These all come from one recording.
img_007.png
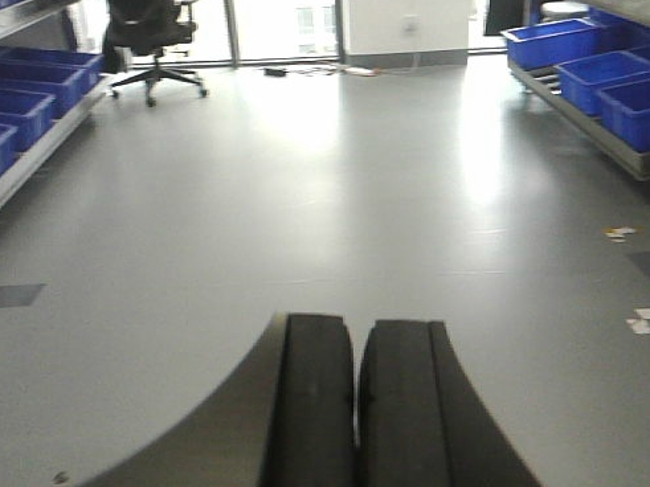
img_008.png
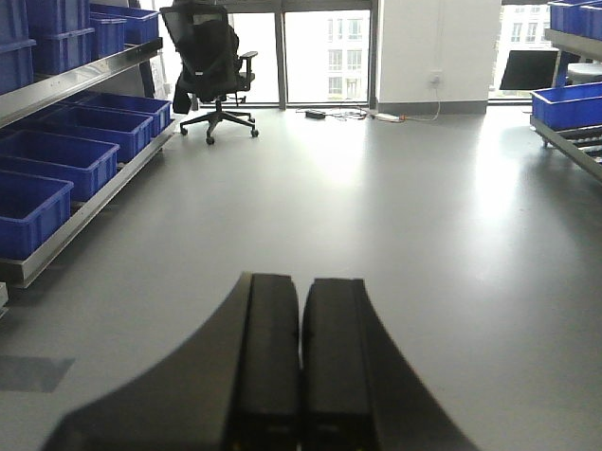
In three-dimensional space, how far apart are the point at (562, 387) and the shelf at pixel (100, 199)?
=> 1.89 m
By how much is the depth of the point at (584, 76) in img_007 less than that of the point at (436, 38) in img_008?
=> 0.71 m
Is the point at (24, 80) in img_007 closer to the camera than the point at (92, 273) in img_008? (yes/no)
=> No
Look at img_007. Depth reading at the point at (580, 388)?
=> 1.57 m
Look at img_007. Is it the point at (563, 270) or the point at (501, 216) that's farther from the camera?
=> The point at (501, 216)
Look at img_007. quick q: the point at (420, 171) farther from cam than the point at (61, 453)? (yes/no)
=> Yes
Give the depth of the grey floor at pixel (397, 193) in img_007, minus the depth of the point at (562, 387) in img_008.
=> 1.29 m
